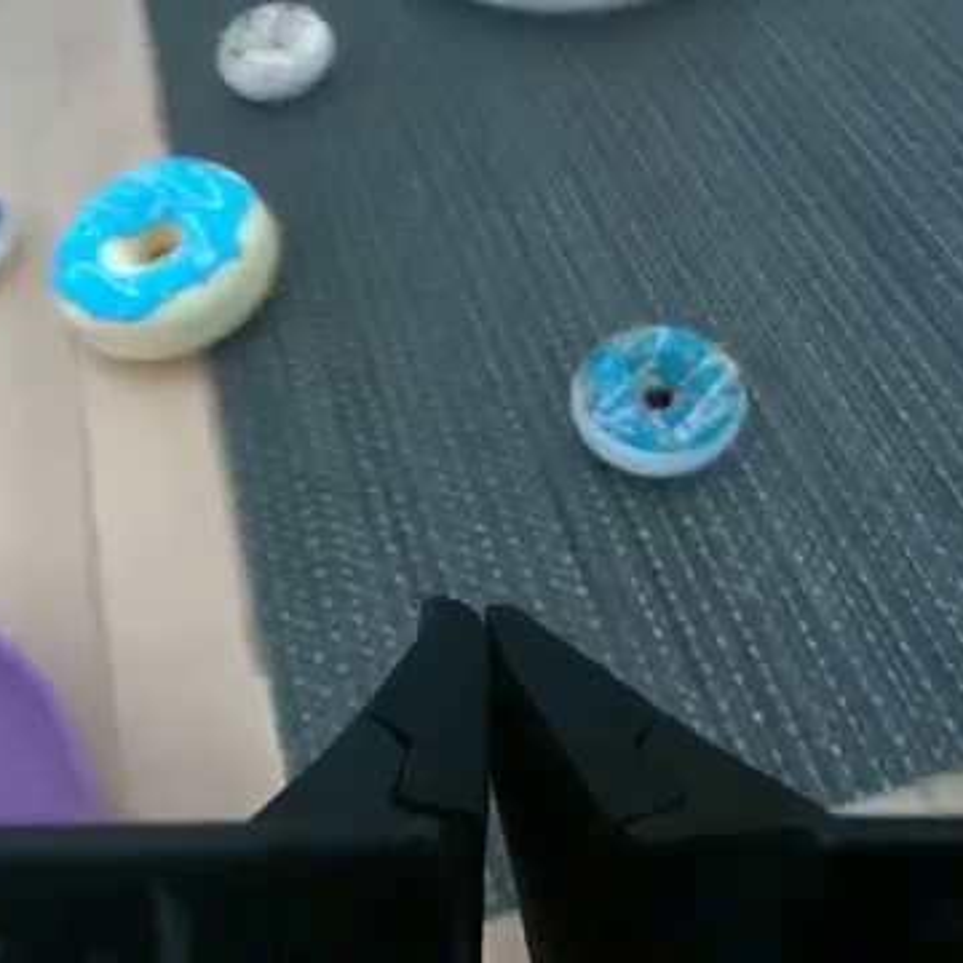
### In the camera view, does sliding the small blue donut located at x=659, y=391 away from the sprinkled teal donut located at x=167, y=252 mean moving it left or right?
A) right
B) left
A) right

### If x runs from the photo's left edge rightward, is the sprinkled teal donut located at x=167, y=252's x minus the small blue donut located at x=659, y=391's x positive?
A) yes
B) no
B) no

